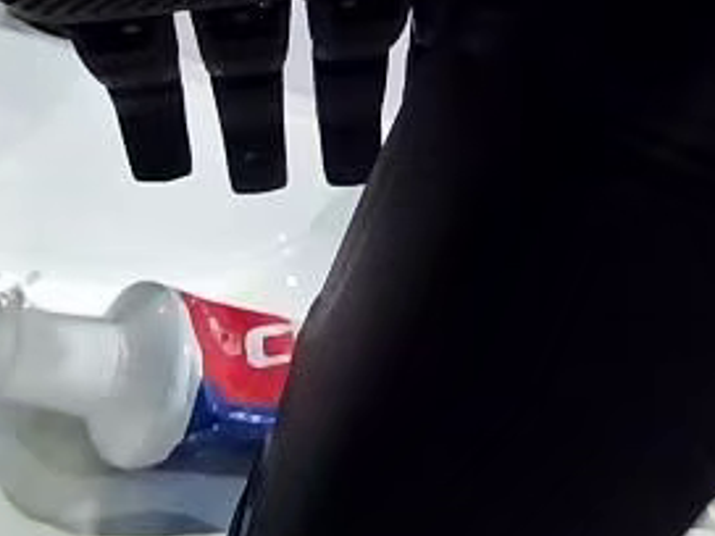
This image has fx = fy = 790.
What is the distance between the spot at pixel [395, 156] and the spot at pixel [495, 14], measured point to point (mm)? -> 11 mm
Please report the distance between the lens and the spot at pixel [400, 140]. Give it in mm. -> 53 mm
I want to know how far the spot at pixel [705, 335] is from the spot at pixel [474, 61]. Give it in mm. -> 22 mm
Estimate the distance between the camera and the spot at pixel [495, 14]. Give it in mm. -> 48 mm
